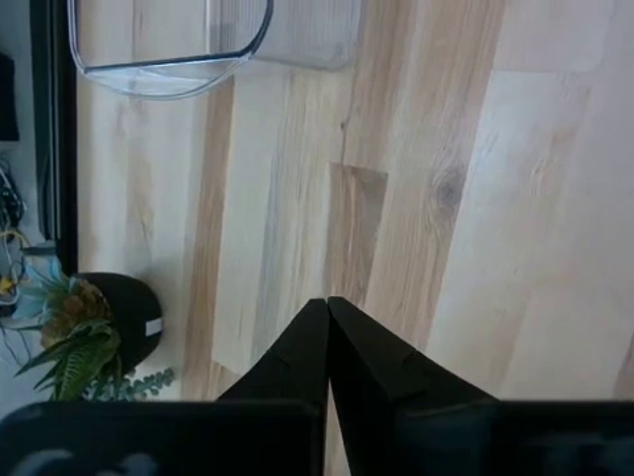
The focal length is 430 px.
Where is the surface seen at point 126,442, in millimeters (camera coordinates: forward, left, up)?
(34, 16, -17)

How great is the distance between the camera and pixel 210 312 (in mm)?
362

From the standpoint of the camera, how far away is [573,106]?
0.204 metres

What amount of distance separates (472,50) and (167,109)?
24.6 centimetres

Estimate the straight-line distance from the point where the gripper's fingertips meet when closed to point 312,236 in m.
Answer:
0.185

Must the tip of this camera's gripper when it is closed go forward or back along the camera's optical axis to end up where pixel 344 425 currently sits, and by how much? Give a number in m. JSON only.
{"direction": "back", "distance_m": 0.023}

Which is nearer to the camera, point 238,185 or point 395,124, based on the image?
point 395,124

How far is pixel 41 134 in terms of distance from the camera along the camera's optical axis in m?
2.172

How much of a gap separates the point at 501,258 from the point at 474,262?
1.3 cm

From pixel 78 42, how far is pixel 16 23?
2422mm

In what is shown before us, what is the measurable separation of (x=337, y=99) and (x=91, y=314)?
0.250m

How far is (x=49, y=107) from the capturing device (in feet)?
1.412

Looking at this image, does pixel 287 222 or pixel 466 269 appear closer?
pixel 466 269

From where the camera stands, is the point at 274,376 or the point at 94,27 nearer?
the point at 274,376

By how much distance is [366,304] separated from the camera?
0.278 metres

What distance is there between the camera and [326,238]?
0.943 ft

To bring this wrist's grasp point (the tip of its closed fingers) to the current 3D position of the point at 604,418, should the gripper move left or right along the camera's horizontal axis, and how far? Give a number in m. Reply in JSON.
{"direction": "right", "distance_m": 0.022}

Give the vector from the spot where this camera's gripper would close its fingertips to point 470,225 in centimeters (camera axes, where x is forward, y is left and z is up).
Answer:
(12.7, -8.1, 2.7)

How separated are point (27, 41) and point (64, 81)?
230.8 centimetres

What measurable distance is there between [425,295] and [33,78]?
257.8cm

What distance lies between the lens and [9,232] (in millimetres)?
2639

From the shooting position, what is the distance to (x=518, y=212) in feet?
0.731

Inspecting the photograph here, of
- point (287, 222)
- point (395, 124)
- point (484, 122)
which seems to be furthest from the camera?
point (287, 222)

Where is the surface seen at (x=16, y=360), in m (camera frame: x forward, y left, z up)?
(2.858, 2.140, -0.871)

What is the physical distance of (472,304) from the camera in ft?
0.794

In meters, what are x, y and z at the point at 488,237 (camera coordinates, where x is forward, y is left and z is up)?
(0.232, -0.089, 0.000)

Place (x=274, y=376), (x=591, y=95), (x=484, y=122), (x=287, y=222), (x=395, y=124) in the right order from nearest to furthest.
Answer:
(x=274, y=376)
(x=591, y=95)
(x=484, y=122)
(x=395, y=124)
(x=287, y=222)
